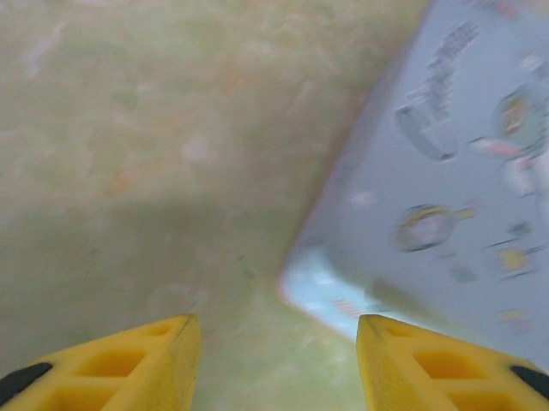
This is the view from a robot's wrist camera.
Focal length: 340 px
Estimate depth: the spot at pixel (270, 26). Report lengths in millimetres. Roughly is fine. Say it as you would aloud.
Two hundred twenty-eight millimetres.
In the actual world, the spot at pixel (521, 315) is how far from the spot at pixel (270, 26) in millimetres? Roughly is fine. Say it as you would aloud.
Two hundred sixteen millimetres.
Determine the distance from the spot at pixel (153, 75) to the spot at pixel (153, 306). Report lengths in millimetres. Roughly is fine. Say it as you would aloud.
One hundred twenty-six millimetres.
